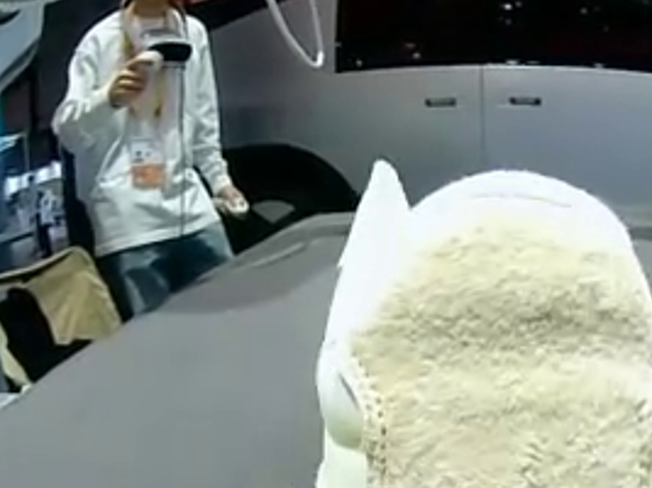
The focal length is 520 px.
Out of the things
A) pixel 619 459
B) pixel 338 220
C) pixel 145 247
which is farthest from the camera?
pixel 145 247

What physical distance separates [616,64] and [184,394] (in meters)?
2.674

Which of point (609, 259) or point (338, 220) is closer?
point (609, 259)

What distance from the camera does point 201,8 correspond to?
2.881 metres

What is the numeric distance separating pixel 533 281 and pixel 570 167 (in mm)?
2601

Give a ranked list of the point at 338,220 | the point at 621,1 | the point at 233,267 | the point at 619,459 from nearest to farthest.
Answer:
the point at 619,459, the point at 233,267, the point at 338,220, the point at 621,1

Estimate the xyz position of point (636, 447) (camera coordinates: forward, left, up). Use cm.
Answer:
(5.6, -4.0, -2.7)

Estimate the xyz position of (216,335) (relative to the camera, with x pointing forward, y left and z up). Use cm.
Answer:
(41.0, 9.1, -6.9)

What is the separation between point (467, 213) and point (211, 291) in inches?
20.18

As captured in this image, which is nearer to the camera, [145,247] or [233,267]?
[233,267]

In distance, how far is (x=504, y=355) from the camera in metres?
0.062

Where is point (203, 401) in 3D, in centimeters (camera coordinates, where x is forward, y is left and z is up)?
(29.5, 7.7, -8.9)

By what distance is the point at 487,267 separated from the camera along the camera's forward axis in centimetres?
6.1

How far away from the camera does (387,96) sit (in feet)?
8.414

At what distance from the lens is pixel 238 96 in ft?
9.135

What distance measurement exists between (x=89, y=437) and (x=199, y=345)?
0.450ft

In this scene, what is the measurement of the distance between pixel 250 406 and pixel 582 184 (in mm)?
2472

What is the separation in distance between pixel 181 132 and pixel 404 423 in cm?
152.8

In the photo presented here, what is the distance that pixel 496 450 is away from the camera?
0.196ft

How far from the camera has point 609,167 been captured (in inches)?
90.26

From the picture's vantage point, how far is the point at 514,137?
2414 mm

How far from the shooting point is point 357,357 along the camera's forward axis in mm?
71

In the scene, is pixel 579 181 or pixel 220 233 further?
pixel 579 181
